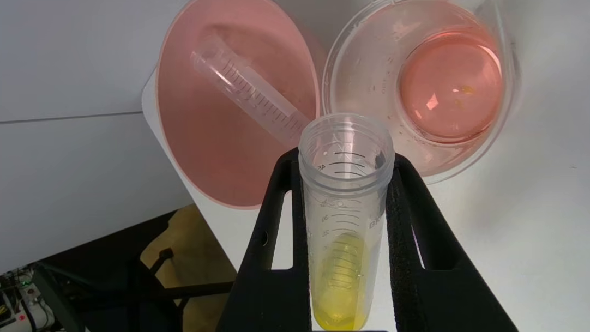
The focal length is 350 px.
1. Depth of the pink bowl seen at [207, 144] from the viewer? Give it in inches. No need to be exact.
12 inches or so.
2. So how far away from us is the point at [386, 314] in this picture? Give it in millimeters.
Roughly 296 millimeters from the viewpoint.
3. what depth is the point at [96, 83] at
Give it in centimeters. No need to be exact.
It's roughly 36 centimeters from the lens.
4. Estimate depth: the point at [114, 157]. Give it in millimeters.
I'd estimate 502 millimeters.
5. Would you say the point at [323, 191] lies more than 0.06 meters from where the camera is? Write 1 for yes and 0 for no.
1
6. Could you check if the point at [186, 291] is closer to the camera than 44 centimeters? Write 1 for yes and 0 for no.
0
